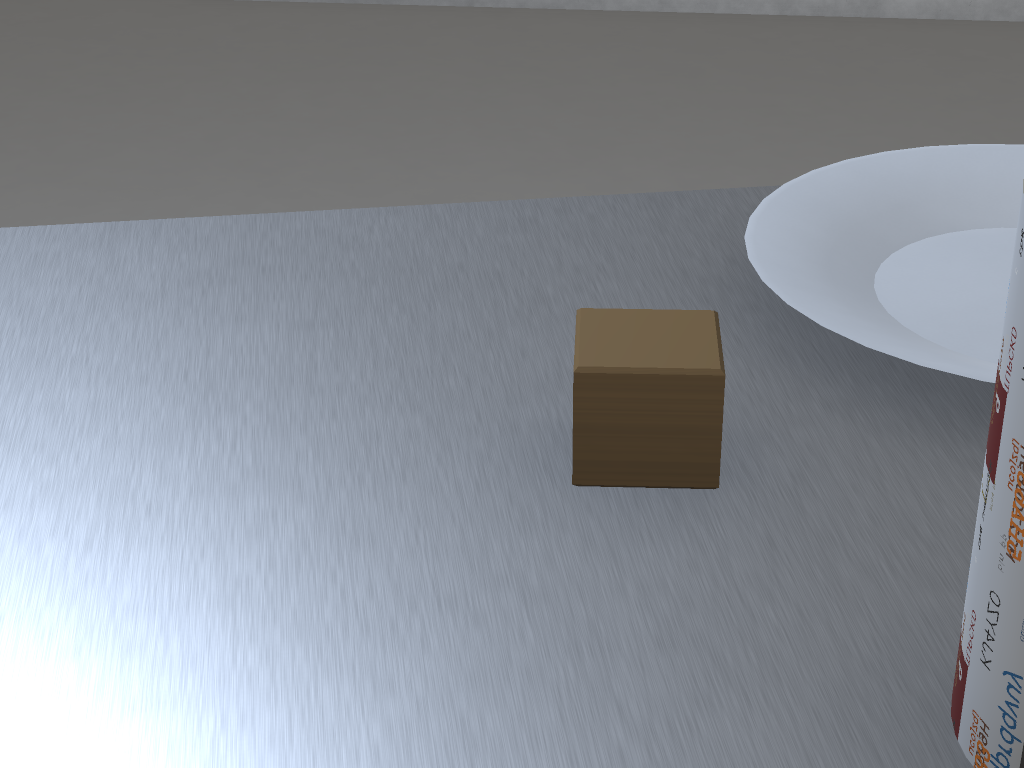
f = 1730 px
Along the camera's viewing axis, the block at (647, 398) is 44 cm out.
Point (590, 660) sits 39 cm from the camera.
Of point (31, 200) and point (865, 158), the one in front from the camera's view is point (865, 158).
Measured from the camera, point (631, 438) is 45 cm away.
